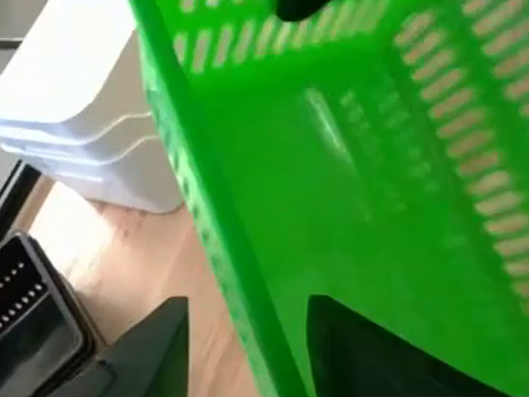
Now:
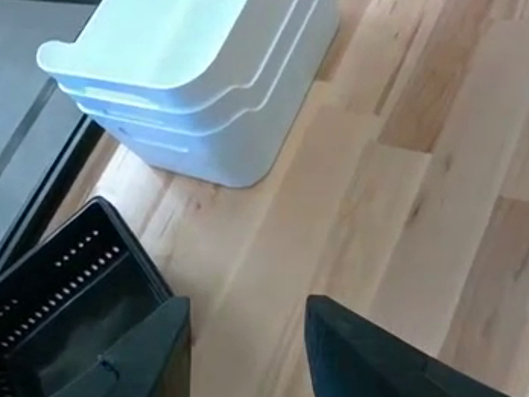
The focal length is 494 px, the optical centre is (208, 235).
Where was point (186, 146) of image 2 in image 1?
[99, 176]
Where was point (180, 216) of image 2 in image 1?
[109, 244]
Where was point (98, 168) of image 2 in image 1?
[37, 202]
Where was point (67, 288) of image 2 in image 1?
[0, 321]
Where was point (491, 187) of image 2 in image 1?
hidden
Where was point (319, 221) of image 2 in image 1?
hidden
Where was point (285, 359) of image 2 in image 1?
[200, 378]
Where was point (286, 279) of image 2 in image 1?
[203, 298]
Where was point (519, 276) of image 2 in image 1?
hidden
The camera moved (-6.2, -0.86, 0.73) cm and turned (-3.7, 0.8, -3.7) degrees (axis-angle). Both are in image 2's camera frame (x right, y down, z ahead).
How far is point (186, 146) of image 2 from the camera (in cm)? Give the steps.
In image 1: (99, 176)
Lens distortion: small
With the camera's turn undone = (99, 176) rotated by (3.7, -0.8, 3.7) degrees = (96, 136)
Disparity in x = 96 - 186 = -90 px
Pixels from centre = 96 - 208 = -112 px
Depth = (focal length · move right - pixels from centre · move ahead) / disparity = (494 · (-6.2) - (-112) · 0.73) / (-90) = (-3062.8 - (-81.76)) / (-90) = -2981.04 / (-90) = 33.1 cm
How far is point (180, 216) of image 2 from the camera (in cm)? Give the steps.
In image 1: (109, 244)
Lens distortion: small
With the camera's turn undone = (109, 244) rotated by (3.7, -0.8, 3.7) degrees = (102, 205)
Disparity in x = 102 - 180 = -78 px
Pixels from centre = 102 - 208 = -106 px
Depth = (focal length · move right - pixels from centre · move ahead) / disparity = (494 · (-6.2) - (-106) · 0.73) / (-78) = (-3062.8 - (-77.38)) / (-78) = -2985.42 / (-78) = 38.3 cm
